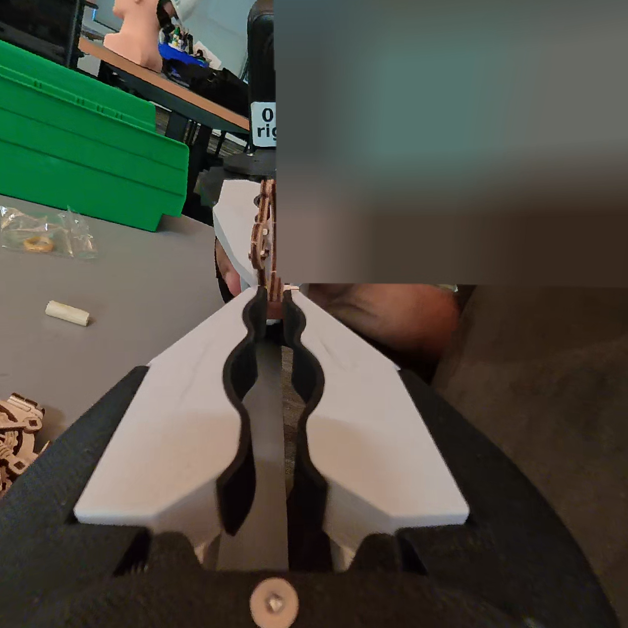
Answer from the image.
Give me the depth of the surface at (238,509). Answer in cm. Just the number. 7.1
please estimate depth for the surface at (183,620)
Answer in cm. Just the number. 4.6
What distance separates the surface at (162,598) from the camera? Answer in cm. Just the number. 4.8
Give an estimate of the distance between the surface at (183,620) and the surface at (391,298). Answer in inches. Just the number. 12.2
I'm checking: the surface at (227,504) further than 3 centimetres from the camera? Yes.
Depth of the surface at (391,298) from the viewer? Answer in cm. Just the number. 34.1
